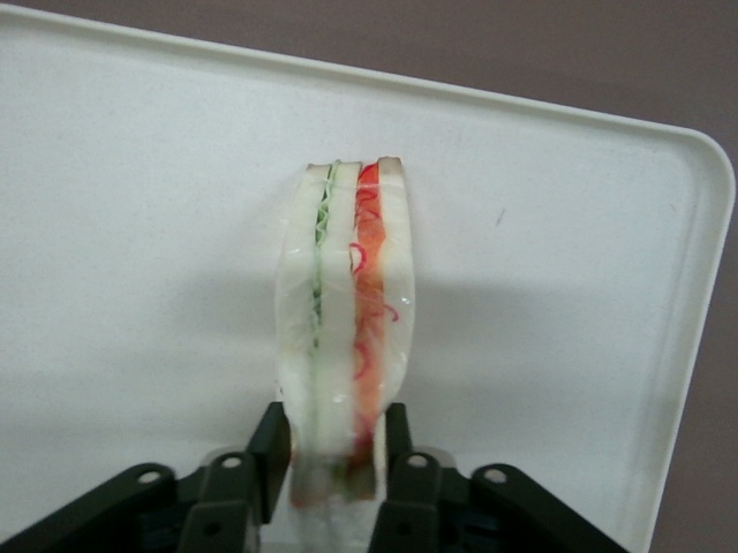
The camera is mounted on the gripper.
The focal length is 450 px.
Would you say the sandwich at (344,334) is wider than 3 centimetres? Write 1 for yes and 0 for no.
1
